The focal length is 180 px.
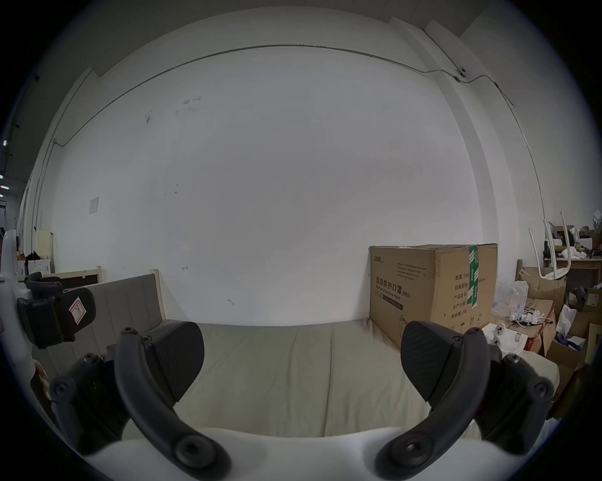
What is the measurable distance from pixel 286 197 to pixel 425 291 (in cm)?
92.0

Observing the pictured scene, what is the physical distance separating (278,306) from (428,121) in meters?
2.05

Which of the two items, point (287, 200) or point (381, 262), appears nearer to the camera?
point (381, 262)

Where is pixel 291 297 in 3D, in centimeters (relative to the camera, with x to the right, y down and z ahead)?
(-6.2, 35.6, 109.2)

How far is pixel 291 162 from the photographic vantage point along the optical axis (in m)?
1.11

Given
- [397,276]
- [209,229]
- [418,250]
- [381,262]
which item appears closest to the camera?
[418,250]

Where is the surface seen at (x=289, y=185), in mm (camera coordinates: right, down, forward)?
(-71, -354, 1108)

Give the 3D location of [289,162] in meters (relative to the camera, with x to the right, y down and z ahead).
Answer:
(-0.077, -0.523, 1.111)

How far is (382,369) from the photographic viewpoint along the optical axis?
0.55 metres

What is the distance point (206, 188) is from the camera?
108.0 centimetres

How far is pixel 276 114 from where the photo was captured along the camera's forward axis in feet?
3.65

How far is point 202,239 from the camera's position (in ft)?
3.52

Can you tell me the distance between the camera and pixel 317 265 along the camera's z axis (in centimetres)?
110.6

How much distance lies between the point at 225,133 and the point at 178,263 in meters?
1.01

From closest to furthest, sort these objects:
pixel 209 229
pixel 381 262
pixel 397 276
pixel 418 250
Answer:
pixel 418 250 < pixel 397 276 < pixel 381 262 < pixel 209 229

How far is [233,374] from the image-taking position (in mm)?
561

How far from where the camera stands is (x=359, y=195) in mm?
1125

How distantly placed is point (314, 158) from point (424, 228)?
96.3 centimetres

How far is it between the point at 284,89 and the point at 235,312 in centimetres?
175.5

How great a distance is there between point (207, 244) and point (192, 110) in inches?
47.45

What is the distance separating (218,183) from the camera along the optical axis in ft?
3.56

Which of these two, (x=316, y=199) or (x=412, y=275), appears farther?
(x=316, y=199)

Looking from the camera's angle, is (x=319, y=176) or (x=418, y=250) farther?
(x=319, y=176)
